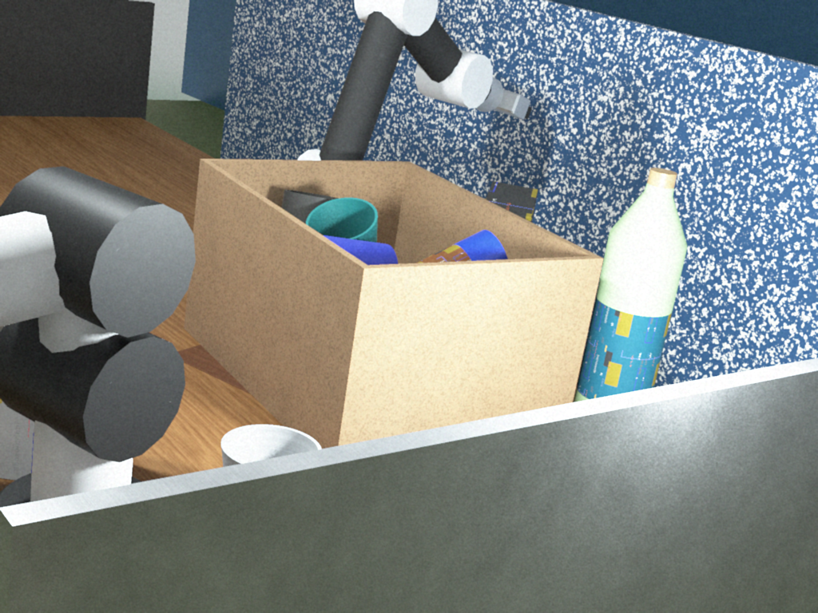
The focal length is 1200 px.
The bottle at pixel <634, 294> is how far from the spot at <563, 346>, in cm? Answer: roughly 10.2cm
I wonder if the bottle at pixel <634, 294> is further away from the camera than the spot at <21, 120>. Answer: no
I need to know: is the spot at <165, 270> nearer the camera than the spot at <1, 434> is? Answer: yes
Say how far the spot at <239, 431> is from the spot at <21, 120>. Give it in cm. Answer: roughly 157.5cm
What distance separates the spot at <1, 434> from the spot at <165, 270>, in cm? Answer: roughly 27.9cm
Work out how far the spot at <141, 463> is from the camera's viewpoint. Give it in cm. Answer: roughly 117.3cm
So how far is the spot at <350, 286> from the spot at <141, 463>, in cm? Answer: roughly 26.7cm
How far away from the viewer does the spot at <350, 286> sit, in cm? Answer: roughly 116.1cm
